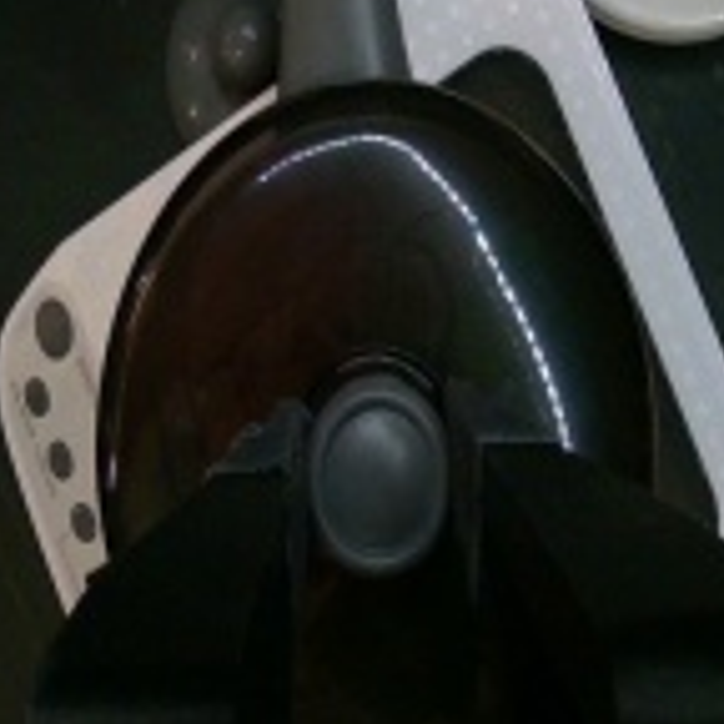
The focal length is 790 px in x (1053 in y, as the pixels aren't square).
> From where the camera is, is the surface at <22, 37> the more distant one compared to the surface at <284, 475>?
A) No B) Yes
B
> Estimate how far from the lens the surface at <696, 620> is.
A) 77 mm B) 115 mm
A
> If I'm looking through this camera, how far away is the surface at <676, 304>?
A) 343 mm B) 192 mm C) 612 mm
B
